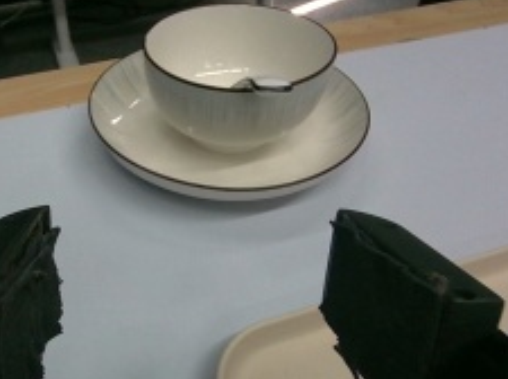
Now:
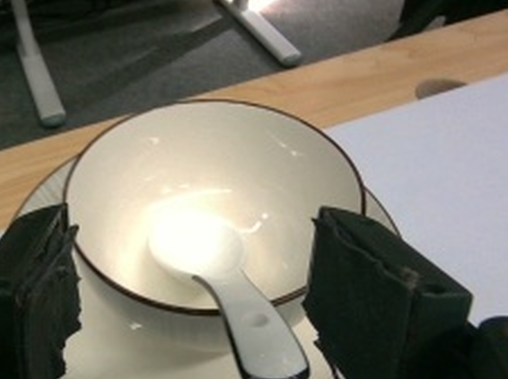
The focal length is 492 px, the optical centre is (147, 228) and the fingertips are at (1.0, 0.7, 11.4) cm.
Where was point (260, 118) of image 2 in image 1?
[276, 17]
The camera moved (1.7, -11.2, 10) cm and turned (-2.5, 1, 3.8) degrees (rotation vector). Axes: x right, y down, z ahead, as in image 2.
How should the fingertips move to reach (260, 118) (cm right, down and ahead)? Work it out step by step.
Same point in image 1: (276, 17)
Lens distortion: small
Without the rotation = (276, 17) rotated by (2.5, -1, -3.8) degrees = (254, -16)
Parallax in y = -16 - 118 = -134 px
Pixels from centre = -16 - 228 = -244 px
Depth = (focal length × move down - pixels from centre × move ahead) / parallax = (492 × (-11.2) - (-244) × 10) / (-134) = (-5510.4 - (-2440)) / (-134) = -3070.4 / (-134) = 22.9 cm
Right of the camera = (x - centre x) × depth / focal length = (260 - 147) × 22.9 / 492 = 5.3 cm
Down from the camera = (y - centre y) × depth / focal length = (118 - 228) × 22.9 / 492 = -5.1 cm
Offset = (right, down, depth) - fingertips = (5.3, -5.1, 22.9) - (1.0, 0.7, 11.4) = (4.3, -5.8, 11.5) cm
Is that point where the fingertips would close? no
